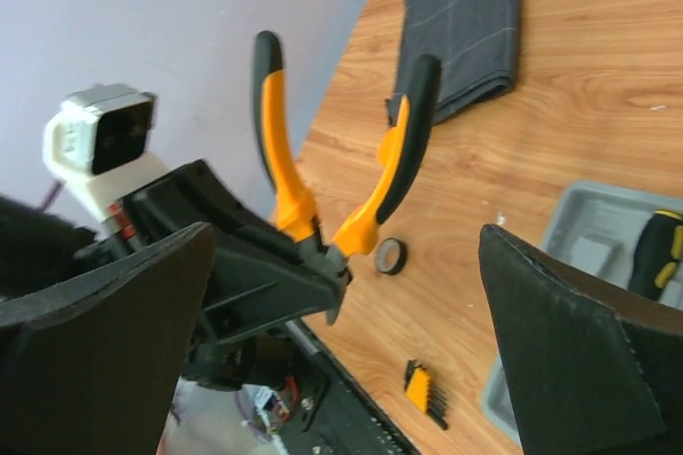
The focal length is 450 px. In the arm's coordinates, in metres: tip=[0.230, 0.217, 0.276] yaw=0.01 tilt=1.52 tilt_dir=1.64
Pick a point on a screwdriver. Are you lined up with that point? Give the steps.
Screwdriver: pixel (659, 249)
Where the gripper would land, going straight down: (652, 362)
Offset right in the picture ≈ 0.038 m
Offset up in the picture ≈ 0.059 m
Picture right, in the arm's axes = (cos(yaw), sin(yaw)) = (cos(0.01), sin(0.01)) = (1.000, 0.010)
Picture up, in the arm's axes = (-sin(yaw), cos(yaw)) = (-0.010, 1.000)
Move = offset right · picture right + offset up · picture up = 0.038 · (1.000, 0.010) + 0.059 · (-0.010, 1.000) = (0.037, 0.059) m
Target = tip + move = (0.230, 0.217) + (0.037, 0.059) = (0.267, 0.276) m
Length of the move = √(0.037² + 0.059²) = 0.070 m
Lined up (within 0.02 m)? 0.070 ≥ 0.02, so no
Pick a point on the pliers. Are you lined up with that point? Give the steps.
Pliers: pixel (402, 150)
Where the gripper would land, going straight down: (652, 362)
Offset right in the picture ≈ 0.001 m
Offset up in the picture ≈ 0.053 m
Picture right, in the arm's axes = (cos(yaw), sin(yaw)) = (cos(0.01), sin(0.01)) = (1.000, 0.010)
Picture up, in the arm's axes = (-sin(yaw), cos(yaw)) = (-0.010, 1.000)
Move = offset right · picture right + offset up · picture up = 0.001 · (1.000, 0.010) + 0.053 · (-0.010, 1.000) = (0.000, 0.053) m
Target = tip + move = (0.230, 0.217) + (0.000, 0.053) = (0.230, 0.270) m
Length of the move = √(0.000² + 0.053²) = 0.053 m
Lined up (within 0.02 m)? 0.053 ≥ 0.02, so no
